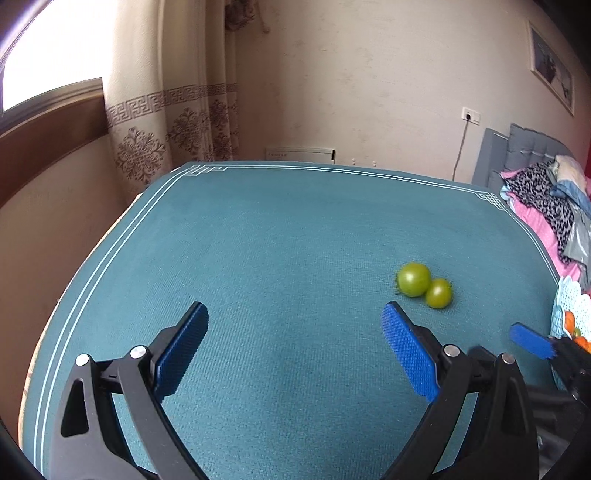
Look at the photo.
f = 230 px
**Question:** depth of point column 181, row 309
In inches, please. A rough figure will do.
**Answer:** 7 inches

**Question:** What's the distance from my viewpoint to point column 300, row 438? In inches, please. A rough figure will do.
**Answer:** 4 inches

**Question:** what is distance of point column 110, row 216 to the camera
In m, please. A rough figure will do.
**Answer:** 0.45 meters

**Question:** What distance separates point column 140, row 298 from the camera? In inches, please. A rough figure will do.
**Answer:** 7 inches

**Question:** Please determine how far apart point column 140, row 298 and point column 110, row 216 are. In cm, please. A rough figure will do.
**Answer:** 43 centimeters

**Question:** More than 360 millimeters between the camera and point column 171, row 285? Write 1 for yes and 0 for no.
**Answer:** 0

